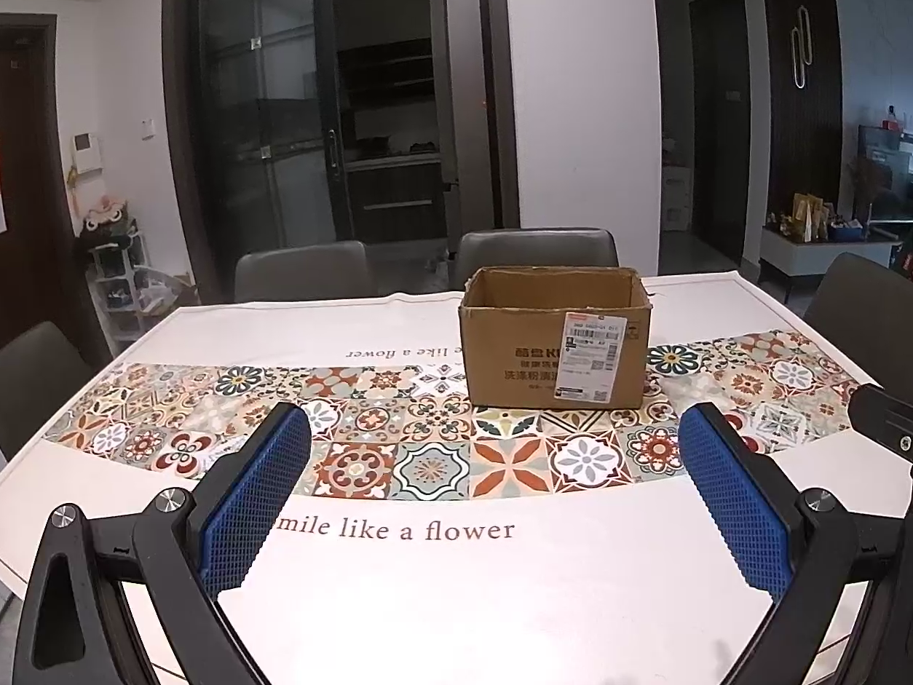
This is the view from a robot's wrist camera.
<question>Estimate the camera's range to the white tablecloth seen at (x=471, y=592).
(A) 17.8 cm
(B) 32.2 cm</question>
<answer>B</answer>
<question>Width of the open brown cardboard box please.
(A) 35.3 cm
(B) 14.5 cm
(C) 22.6 cm
(D) 9.3 cm</question>
<answer>C</answer>
